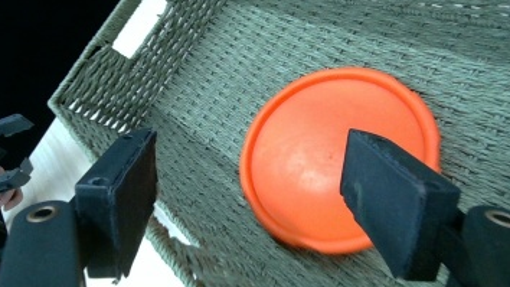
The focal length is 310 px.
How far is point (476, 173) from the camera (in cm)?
20.3
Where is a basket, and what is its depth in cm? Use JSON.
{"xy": [275, 16], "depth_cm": 35.3}
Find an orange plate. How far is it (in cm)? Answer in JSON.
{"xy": [345, 98], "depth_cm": 25.3}
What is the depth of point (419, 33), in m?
0.256
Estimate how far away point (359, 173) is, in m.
0.092
